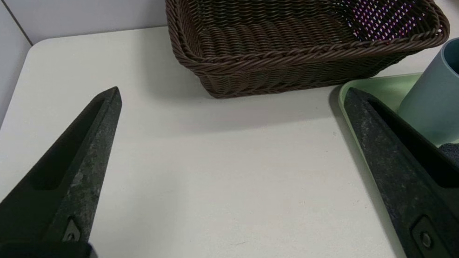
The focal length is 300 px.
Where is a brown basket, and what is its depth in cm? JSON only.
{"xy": [298, 18], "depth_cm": 46.4}
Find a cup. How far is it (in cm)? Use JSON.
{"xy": [457, 93], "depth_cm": 26.8}
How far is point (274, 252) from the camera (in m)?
0.279
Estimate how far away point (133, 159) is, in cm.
34.3
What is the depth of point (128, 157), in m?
0.345
